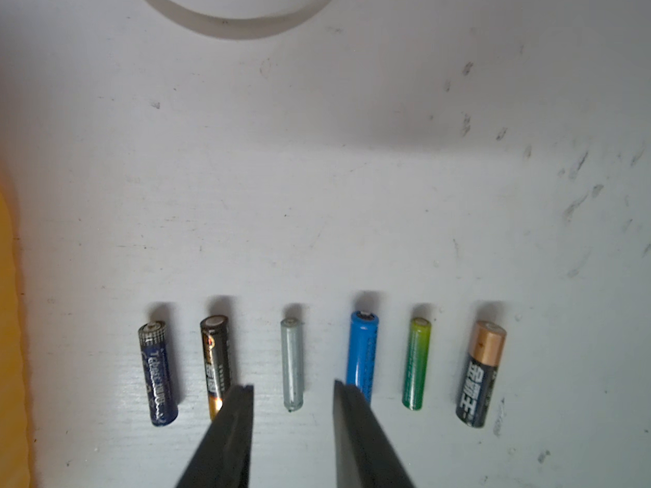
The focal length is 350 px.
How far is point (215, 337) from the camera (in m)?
0.171
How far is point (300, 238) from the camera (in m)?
0.178
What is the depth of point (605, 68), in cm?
16.9
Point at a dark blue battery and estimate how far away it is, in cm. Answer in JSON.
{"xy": [162, 404], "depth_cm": 17.6}
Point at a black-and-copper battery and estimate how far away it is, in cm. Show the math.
Pixel: (488, 332)
Edges: (467, 424), (492, 322)
Size in the image = sqrt((492 - 467)**2 + (424 - 322)**2) = 105 px
True size ~ 5.1 cm
Distance = focal length * true size / size in the image = 350 * 5.1 / 105 = 17.0 cm
